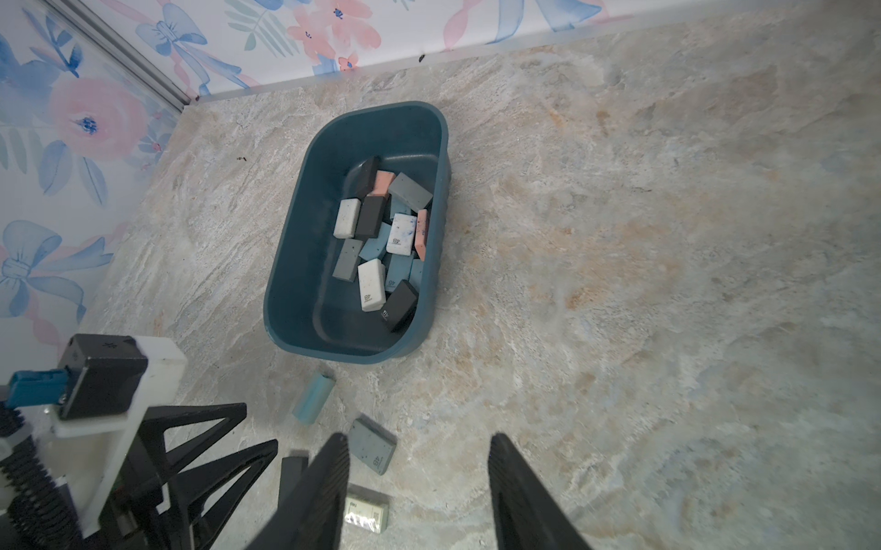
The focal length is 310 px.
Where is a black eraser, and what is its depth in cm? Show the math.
Location: (399, 308)
Edges: (386, 324), (413, 288)
Size in the image = √((413 − 386)² + (324 − 288)²) = 45 px
Physical size ≈ 4.5 cm
Distance = focal length × physical size ÷ size in the image = 310 × 4.5 ÷ 45 = 31.0 cm
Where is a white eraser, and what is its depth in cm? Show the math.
Location: (350, 205)
Edges: (342, 238), (351, 198)
Size in the image = √((351 − 342)² + (238 − 198)²) = 41 px
Physical size ≈ 4.7 cm
Distance = focal length × physical size ÷ size in the image = 310 × 4.7 ÷ 41 = 35.5 cm
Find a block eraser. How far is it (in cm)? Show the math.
Location: (402, 233)
Edges: (397, 254), (405, 214)
Size in the image = √((405 − 397)² + (254 − 214)²) = 41 px
Physical size ≈ 4.5 cm
Distance = focal length × physical size ÷ size in the image = 310 × 4.5 ÷ 41 = 34.0 cm
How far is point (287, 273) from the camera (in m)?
0.32
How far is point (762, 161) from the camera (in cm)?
25.3
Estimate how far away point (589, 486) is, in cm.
22.3
